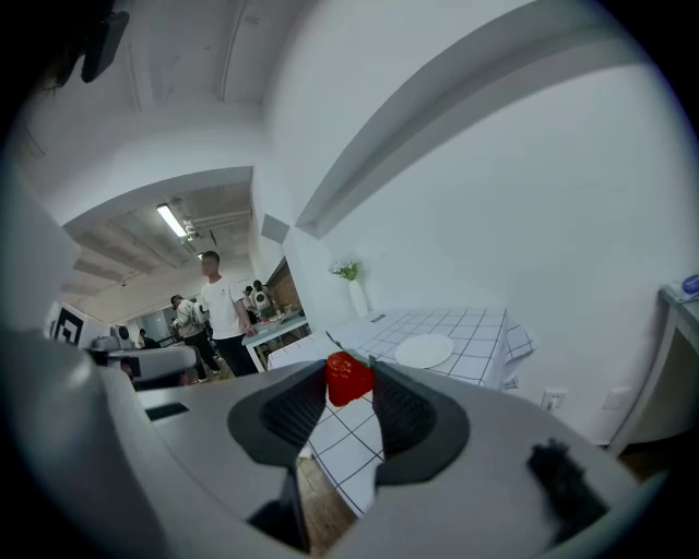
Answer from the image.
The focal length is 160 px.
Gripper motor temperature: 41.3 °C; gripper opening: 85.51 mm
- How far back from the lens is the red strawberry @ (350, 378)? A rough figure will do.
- 99 millimetres
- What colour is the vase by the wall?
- White
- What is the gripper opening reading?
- 85.51 mm
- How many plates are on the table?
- One
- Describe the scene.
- A dark two-fingered gripper holds a red strawberry in front of a table with a white, grid-patterned cloth. A plate and a vase of flowers are on the table beside a white wall. In the background on the left, several people are standing in another part of the room.
